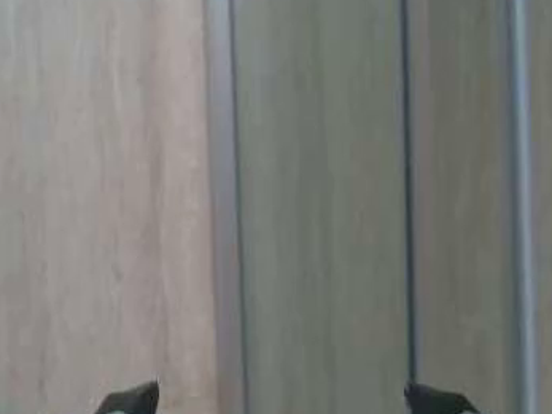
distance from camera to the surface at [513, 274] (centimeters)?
39.0 cm
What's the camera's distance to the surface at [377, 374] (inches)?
36.0 in
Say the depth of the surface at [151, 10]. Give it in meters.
0.720 m
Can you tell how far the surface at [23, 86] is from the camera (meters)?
0.649 m
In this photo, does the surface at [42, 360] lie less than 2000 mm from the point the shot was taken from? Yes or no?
Yes
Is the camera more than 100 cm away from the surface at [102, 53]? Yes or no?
No
